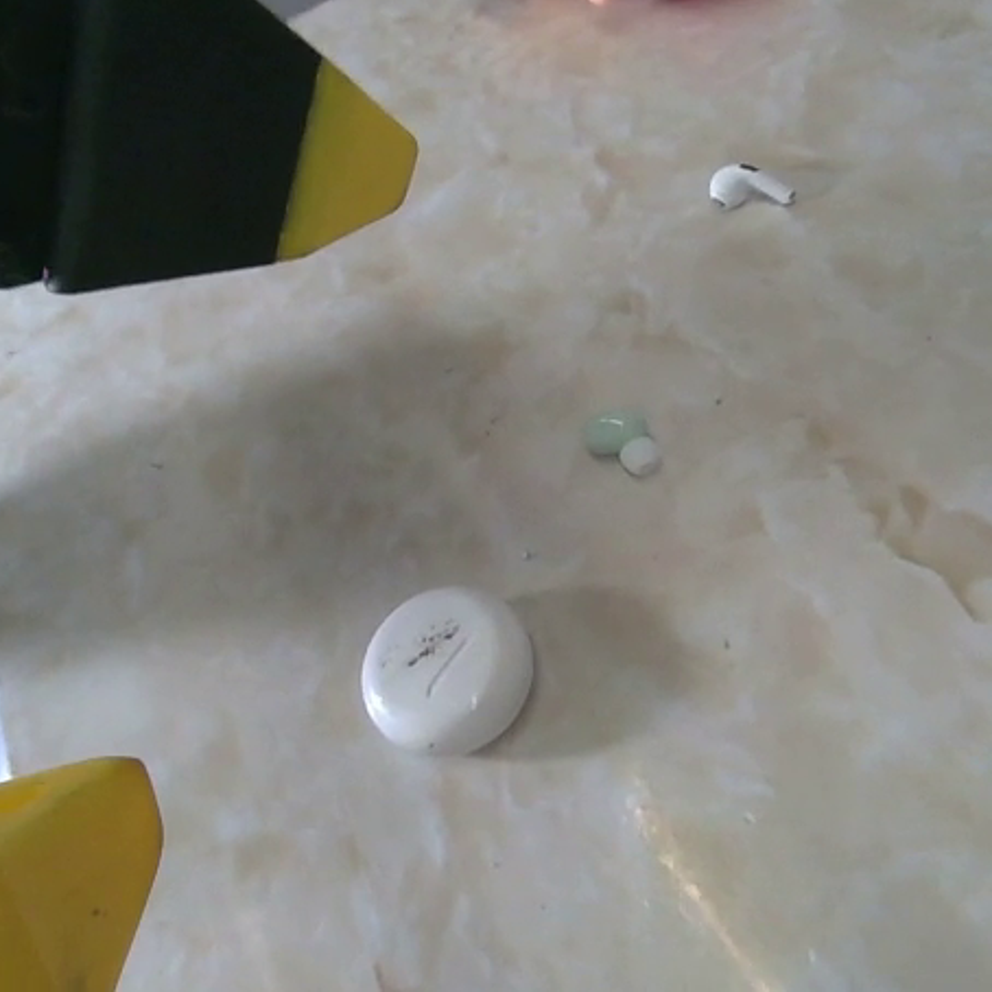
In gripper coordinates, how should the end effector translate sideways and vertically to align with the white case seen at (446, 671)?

To line the gripper up with the white case seen at (446, 671) in its own frame, it should move 0.036 m to the left and 0.079 m down.

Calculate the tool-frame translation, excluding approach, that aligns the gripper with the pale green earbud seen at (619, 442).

The alignment correction needed for the pale green earbud seen at (619, 442) in gripper coordinates is 0.014 m to the right and 0.042 m down.

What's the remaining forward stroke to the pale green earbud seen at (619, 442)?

The pale green earbud seen at (619, 442) is 0.193 m ahead.

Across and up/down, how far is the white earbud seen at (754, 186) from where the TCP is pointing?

Move 0.072 m to the right and 0.028 m up.

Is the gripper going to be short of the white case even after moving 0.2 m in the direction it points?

nope

